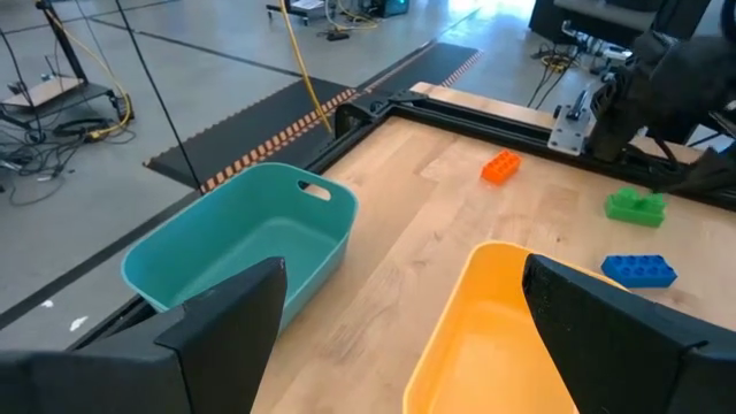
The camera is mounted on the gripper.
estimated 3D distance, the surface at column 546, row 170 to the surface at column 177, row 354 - 61cm.
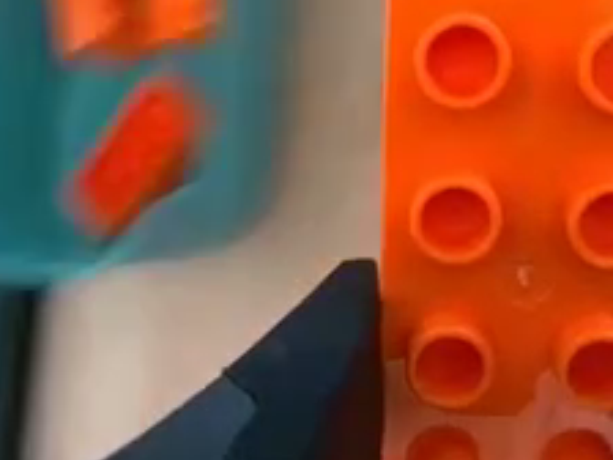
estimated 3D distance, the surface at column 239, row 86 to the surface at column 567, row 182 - 26cm.
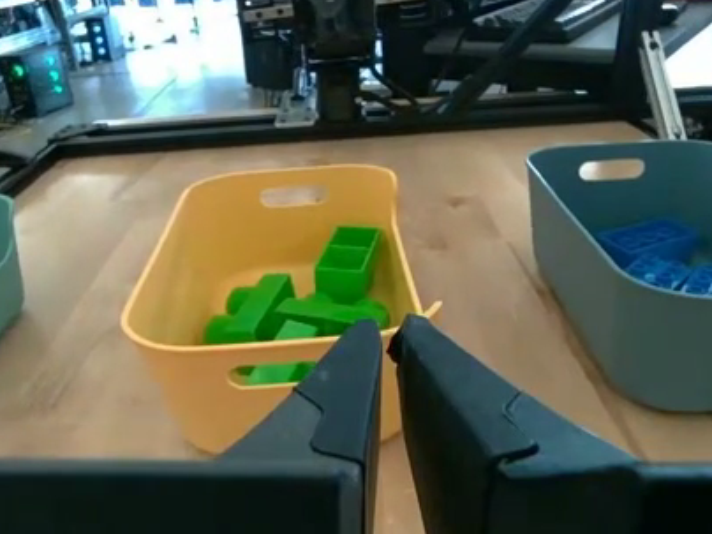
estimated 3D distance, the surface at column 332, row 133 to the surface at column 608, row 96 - 36cm.
